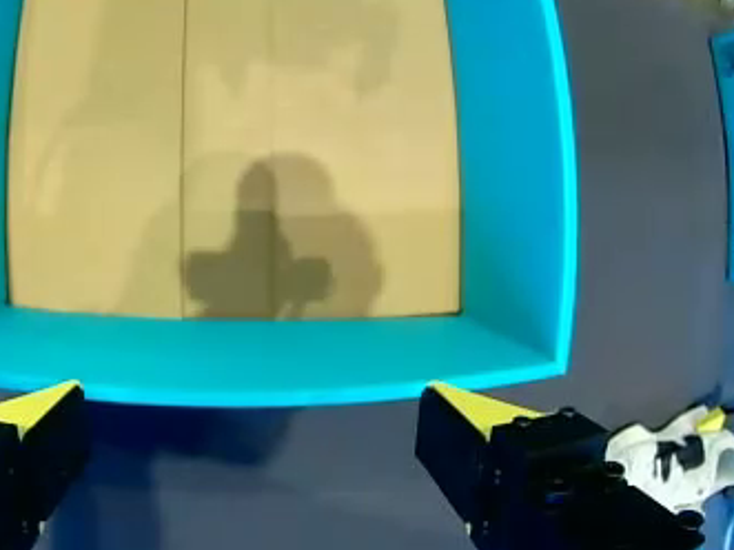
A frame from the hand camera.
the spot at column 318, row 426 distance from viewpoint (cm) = 36
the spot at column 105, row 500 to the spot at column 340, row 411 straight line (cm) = 22
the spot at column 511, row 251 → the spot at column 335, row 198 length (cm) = 13
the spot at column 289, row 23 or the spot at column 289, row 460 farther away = spot at column 289, row 460
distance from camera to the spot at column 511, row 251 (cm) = 29
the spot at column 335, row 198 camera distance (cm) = 34
